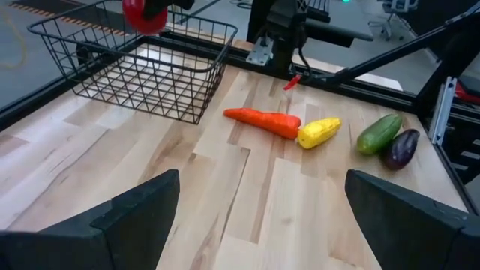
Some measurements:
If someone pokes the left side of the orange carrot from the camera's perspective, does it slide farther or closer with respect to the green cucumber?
closer
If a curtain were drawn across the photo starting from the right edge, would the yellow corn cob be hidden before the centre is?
yes
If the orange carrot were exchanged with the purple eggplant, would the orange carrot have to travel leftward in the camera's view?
no
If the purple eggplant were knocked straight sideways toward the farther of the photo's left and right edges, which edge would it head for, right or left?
left
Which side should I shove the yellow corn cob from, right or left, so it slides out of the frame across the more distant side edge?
right
